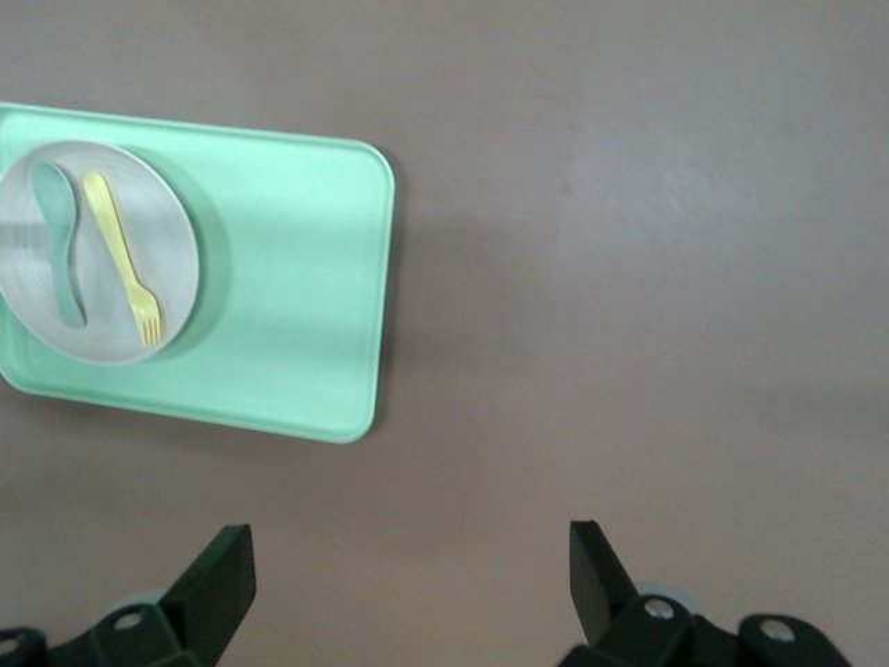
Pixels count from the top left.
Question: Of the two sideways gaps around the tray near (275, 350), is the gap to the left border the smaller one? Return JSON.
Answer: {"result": "yes"}

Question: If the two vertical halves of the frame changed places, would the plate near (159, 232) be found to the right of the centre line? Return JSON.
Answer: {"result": "yes"}

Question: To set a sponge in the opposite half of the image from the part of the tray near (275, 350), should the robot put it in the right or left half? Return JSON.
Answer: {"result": "right"}

